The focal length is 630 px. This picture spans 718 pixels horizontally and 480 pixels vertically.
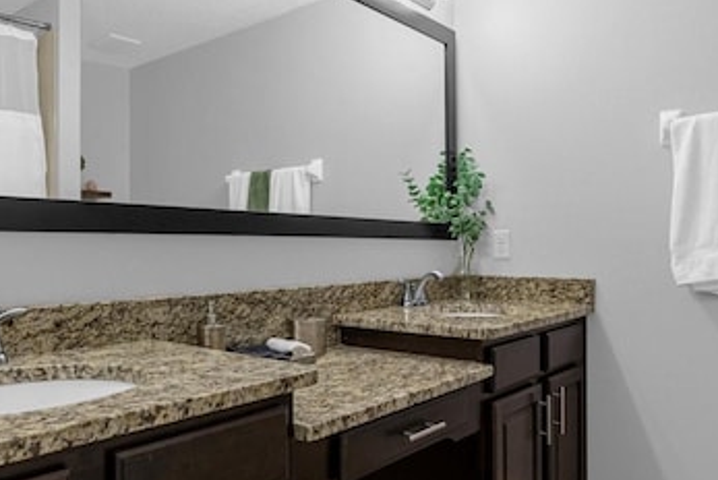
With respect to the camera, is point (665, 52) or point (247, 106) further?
point (665, 52)

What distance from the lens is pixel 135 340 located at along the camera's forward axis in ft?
4.74

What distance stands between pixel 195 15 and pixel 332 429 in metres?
1.16

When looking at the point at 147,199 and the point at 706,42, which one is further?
the point at 706,42

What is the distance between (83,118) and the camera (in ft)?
4.62

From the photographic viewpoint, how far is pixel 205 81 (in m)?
1.71

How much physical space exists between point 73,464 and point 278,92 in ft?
4.63

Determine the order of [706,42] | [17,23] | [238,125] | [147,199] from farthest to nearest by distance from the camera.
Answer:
1. [706,42]
2. [238,125]
3. [147,199]
4. [17,23]

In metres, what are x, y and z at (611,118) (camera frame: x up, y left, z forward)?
(0.45, -0.93, 2.49)

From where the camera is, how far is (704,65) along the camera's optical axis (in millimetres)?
2328

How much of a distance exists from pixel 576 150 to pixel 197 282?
5.33 ft

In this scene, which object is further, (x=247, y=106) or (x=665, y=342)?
(x=665, y=342)

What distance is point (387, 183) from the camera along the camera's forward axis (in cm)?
245

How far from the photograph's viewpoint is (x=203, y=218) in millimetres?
1668

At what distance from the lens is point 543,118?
2.64m

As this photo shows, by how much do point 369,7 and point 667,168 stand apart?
1.21m

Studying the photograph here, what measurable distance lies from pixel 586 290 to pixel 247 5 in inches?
64.2

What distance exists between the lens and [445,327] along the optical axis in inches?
73.4

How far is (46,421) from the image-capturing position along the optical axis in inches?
30.8

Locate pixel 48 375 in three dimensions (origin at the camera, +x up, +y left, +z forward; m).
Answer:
(-0.26, 0.59, 1.14)

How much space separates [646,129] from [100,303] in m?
2.00

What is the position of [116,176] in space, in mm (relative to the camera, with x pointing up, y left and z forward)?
(151, 585, 1475)

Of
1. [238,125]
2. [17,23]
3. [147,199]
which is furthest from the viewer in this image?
[238,125]
